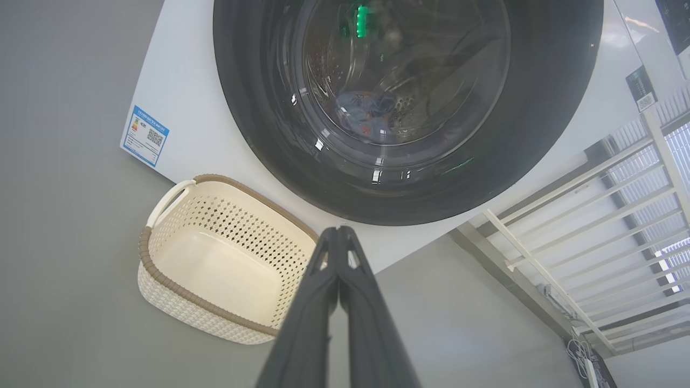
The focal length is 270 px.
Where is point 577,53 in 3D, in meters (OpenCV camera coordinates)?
(0.268, -0.156, 0.289)

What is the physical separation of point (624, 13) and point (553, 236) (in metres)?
1.49

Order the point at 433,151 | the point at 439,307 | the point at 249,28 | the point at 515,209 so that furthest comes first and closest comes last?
the point at 515,209 → the point at 439,307 → the point at 433,151 → the point at 249,28

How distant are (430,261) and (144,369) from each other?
102.6 centimetres

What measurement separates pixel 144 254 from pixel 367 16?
17.30 inches

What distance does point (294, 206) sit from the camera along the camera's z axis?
1.719 feet

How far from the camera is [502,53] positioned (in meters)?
0.34

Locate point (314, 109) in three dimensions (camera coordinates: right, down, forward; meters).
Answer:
(-0.051, -0.129, 0.432)

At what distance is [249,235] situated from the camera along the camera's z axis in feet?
1.80

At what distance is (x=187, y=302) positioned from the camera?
1.075ft

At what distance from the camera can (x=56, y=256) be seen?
1.160 feet

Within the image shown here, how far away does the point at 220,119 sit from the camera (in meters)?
0.43

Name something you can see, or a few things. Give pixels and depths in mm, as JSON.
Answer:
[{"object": "white railing", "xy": [593, 215], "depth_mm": 1330}]

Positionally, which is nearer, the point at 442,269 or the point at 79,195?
the point at 79,195

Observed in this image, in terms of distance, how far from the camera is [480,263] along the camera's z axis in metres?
1.51

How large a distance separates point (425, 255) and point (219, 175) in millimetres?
933

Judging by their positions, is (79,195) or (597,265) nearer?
(79,195)

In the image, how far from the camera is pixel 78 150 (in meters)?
0.46
